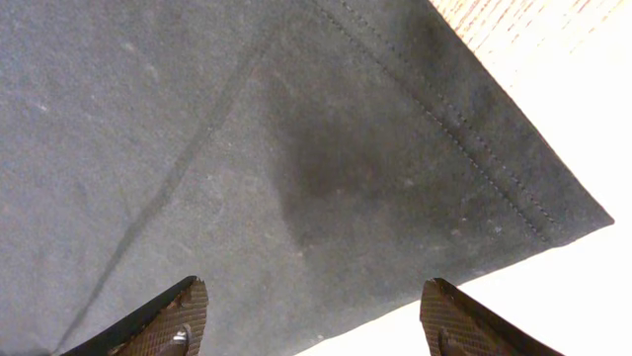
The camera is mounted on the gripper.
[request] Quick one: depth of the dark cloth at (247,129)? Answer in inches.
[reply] Estimated at 5.4 inches.
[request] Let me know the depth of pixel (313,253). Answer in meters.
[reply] That's 0.163 meters.
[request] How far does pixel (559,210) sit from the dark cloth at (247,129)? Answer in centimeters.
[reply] Straight line: 13.0 centimeters.
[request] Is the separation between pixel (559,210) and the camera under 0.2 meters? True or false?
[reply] true
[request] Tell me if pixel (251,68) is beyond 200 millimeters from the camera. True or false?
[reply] false
